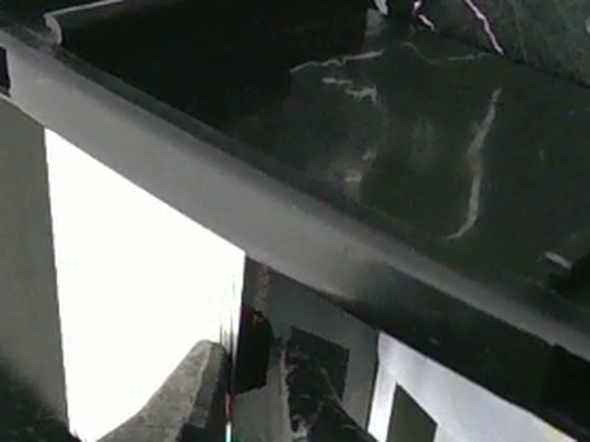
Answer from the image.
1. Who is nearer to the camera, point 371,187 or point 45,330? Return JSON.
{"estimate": "point 371,187"}
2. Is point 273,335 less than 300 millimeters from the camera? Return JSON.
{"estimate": true}
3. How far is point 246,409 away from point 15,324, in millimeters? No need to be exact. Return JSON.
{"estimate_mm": 68}
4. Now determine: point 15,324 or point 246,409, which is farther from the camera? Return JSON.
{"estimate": "point 15,324"}
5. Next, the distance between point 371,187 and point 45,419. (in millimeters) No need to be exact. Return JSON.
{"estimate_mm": 118}
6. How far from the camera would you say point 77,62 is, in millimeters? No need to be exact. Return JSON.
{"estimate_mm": 123}
